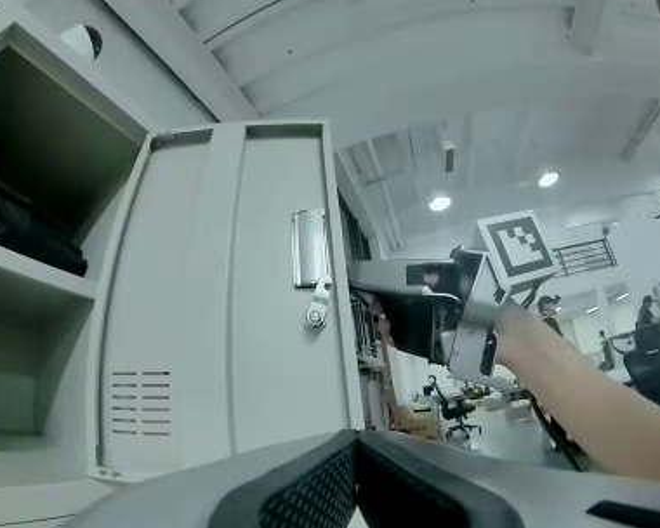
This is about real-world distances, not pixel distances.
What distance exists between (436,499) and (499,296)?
172 millimetres

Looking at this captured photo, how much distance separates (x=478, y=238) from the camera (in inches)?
8.18

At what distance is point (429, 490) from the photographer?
53 millimetres

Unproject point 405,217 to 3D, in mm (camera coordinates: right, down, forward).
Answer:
(1665, -1053, 5729)

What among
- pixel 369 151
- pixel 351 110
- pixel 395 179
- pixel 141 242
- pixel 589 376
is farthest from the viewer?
pixel 395 179

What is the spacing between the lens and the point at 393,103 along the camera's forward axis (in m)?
1.202

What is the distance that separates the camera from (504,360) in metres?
0.200

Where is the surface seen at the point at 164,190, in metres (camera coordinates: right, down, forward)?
(-0.206, -0.096, 0.302)

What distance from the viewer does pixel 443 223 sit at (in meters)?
5.701

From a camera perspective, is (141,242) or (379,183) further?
(379,183)

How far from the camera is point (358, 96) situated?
1.256 metres

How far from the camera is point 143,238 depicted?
27.2cm

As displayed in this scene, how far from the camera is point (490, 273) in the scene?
0.189 meters

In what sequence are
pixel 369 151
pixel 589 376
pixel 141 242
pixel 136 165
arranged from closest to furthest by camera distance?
pixel 589 376, pixel 141 242, pixel 136 165, pixel 369 151

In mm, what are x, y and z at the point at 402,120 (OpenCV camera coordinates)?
(341, -717, 1215)

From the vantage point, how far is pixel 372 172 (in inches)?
186.60

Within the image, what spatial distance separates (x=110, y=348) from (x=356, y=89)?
147.8cm

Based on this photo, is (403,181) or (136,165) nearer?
(136,165)

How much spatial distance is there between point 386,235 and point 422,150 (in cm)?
227.5

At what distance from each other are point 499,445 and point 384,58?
517.2 centimetres

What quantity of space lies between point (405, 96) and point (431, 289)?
131.7cm

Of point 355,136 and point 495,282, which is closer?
point 495,282

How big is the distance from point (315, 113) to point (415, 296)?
143.8cm
